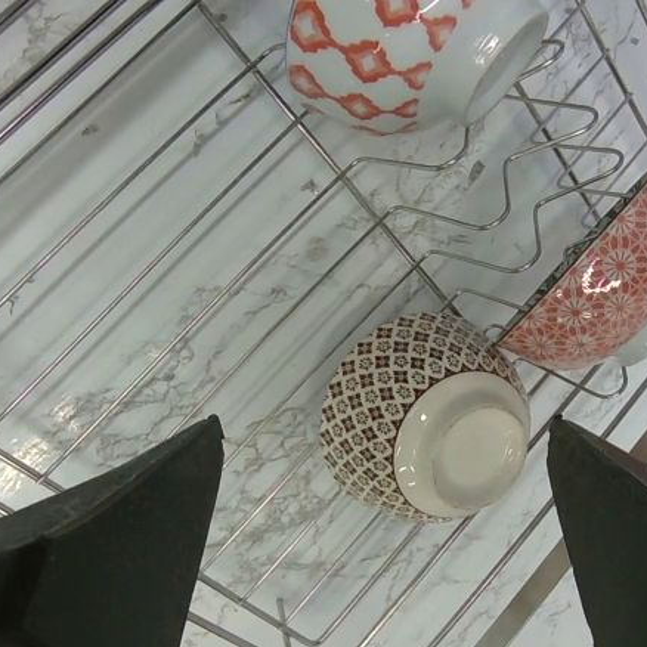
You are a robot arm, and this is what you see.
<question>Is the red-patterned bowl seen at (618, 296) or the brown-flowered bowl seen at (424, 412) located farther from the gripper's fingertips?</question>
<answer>the red-patterned bowl</answer>
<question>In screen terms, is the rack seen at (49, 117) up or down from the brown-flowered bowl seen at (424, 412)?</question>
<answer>up</answer>
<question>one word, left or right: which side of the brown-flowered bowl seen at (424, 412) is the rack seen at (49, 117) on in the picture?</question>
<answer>left</answer>
